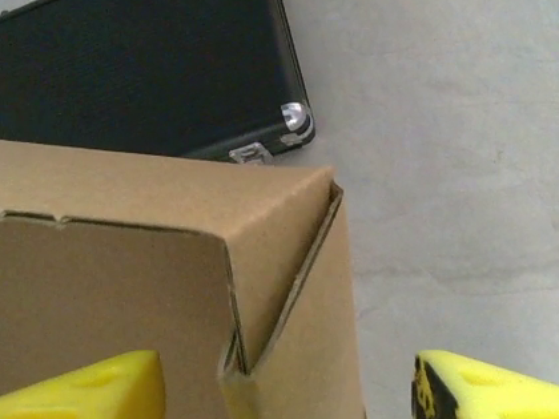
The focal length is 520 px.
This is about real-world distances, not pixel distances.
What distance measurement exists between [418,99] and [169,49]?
206 millimetres

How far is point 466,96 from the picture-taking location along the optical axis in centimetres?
41.0

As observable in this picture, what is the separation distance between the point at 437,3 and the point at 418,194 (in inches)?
6.62

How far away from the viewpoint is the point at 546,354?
0.36m

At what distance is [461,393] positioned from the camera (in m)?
0.07

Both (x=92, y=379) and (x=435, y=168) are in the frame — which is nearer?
(x=92, y=379)

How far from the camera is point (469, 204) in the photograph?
39.2cm

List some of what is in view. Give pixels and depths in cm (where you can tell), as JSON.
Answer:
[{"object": "box", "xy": [87, 246]}, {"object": "black case", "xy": [127, 60], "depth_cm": 42.8}]

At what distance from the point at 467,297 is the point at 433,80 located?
17.3 cm

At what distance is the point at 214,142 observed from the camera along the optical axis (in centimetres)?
38.9

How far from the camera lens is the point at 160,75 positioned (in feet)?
1.36

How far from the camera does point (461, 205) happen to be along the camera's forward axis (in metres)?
0.39

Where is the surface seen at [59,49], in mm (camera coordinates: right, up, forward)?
(-194, 141, 452)

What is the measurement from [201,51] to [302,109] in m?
0.10

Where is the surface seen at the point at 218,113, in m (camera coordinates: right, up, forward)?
(-0.046, 0.073, 0.393)

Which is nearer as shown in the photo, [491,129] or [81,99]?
[491,129]

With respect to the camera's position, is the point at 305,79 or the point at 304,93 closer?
the point at 304,93

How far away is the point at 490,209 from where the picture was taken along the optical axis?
1.268 ft
